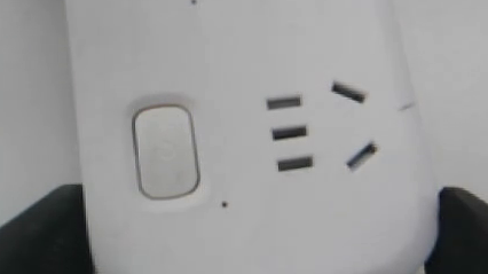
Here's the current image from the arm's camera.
Q: What's the distance from the claw tips to the strip @ [248, 231], in meters? Leave out the unit.
A: 0.025
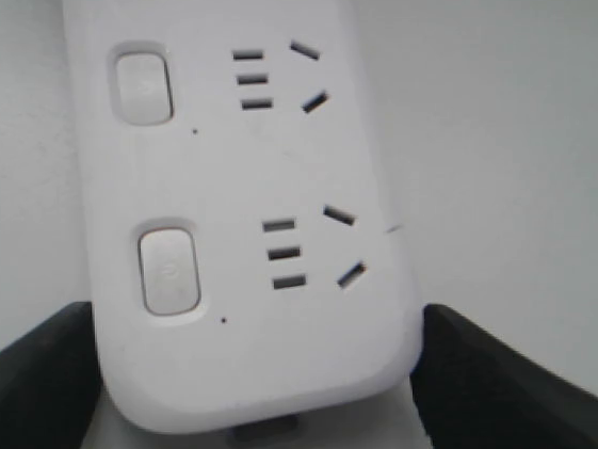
Q: What's the distance from the claw tips to the strip @ [257, 185], in meters? Leave out the unit.
A: 0.042
